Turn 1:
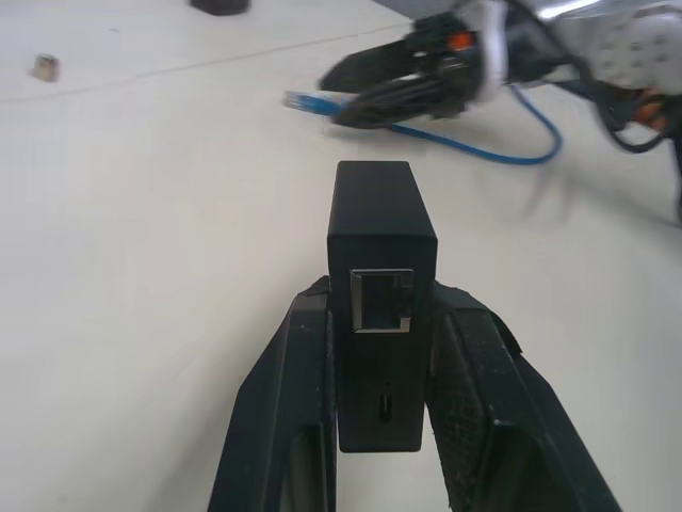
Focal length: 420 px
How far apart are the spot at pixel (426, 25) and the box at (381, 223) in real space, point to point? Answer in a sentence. As the crow flies, the spot at pixel (426, 25) to the box at (381, 223) is 247 mm.
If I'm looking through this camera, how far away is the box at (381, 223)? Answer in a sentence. From the viewpoint of this photo, the box at (381, 223) is 79 mm away.
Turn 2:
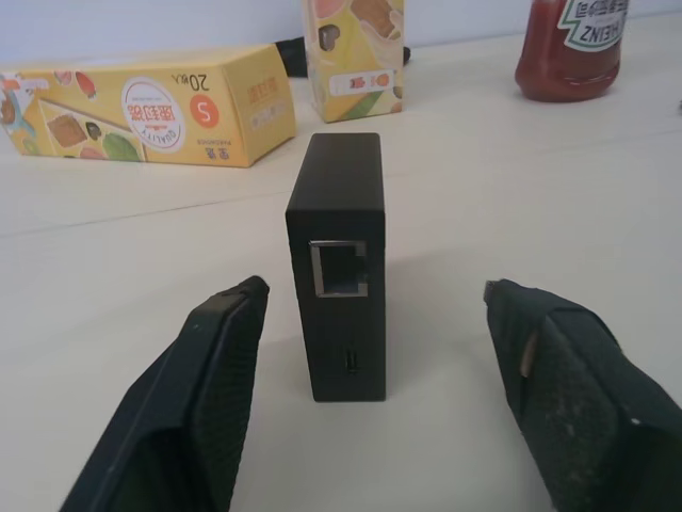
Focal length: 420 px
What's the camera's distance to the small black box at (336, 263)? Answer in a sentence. In camera coordinates, the small black box at (336, 263) has a depth of 88 mm.
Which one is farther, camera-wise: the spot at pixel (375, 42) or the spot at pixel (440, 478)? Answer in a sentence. Measured from the camera, the farther of the spot at pixel (375, 42) and the spot at pixel (440, 478) is the spot at pixel (375, 42).
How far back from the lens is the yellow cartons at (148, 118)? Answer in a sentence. The yellow cartons at (148, 118) are at a depth of 272 mm.
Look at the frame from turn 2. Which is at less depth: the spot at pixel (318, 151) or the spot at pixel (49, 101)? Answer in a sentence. Of the spot at pixel (318, 151) and the spot at pixel (49, 101), the lower depth value goes to the spot at pixel (318, 151).
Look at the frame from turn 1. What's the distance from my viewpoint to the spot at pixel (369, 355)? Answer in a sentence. The z-distance from the camera to the spot at pixel (369, 355) is 83 mm.
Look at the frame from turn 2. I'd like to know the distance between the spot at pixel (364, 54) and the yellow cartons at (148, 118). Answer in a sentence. The direct distance between the spot at pixel (364, 54) and the yellow cartons at (148, 118) works out to 155 mm.
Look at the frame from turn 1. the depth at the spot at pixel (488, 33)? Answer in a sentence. The distance from the camera to the spot at pixel (488, 33) is 253 mm.
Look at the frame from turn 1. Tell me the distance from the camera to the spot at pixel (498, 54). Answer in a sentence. The range from the camera to the spot at pixel (498, 54) is 255 mm.
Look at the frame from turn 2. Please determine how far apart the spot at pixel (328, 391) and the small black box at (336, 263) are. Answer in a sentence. Going straight from the spot at pixel (328, 391) to the small black box at (336, 263) covers 40 mm.
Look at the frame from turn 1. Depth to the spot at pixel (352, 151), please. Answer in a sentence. By my estimate, the spot at pixel (352, 151) is 287 mm from the camera.
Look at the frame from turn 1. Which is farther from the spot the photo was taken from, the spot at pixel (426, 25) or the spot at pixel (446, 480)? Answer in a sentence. For the spot at pixel (426, 25) versus the spot at pixel (446, 480), the deeper object is the spot at pixel (426, 25).
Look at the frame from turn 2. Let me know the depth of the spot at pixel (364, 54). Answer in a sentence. The spot at pixel (364, 54) is at a depth of 298 mm.
